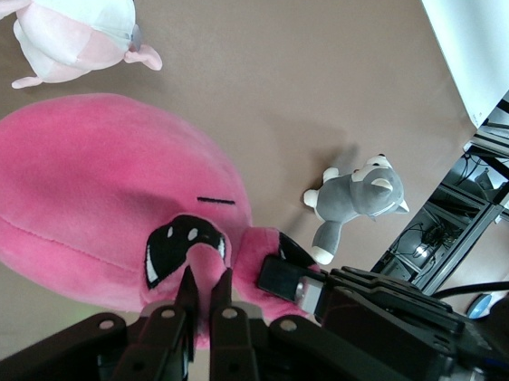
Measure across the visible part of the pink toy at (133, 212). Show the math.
Actual size: about 14.3 cm
Opposite edges: (129, 309), (139, 103)
Size in pixels = sqrt((139 - 129)^2 + (309 - 103)^2) = 206 px
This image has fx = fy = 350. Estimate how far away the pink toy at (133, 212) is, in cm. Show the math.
Distance = focal length * actual size / size in pixels = 350 * 14.3 / 206 = 24.3 cm
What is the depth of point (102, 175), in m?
0.23
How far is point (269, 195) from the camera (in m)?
0.76
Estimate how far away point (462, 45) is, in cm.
86.3
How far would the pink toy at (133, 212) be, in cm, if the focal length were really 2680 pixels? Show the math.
Distance = focal length * actual size / size in pixels = 2680 * 14.3 / 206 = 186.0 cm
